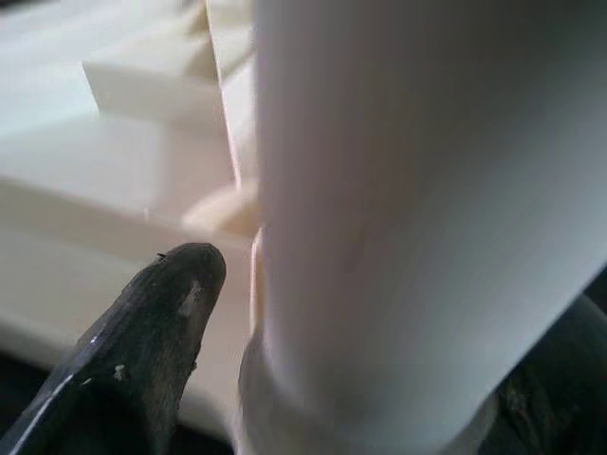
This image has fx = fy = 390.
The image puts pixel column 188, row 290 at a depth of 0.073 m.
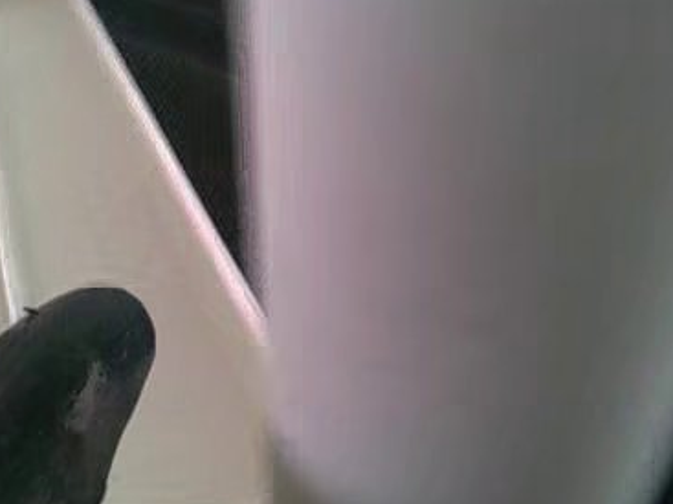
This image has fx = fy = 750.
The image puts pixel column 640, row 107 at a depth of 0.041 m.
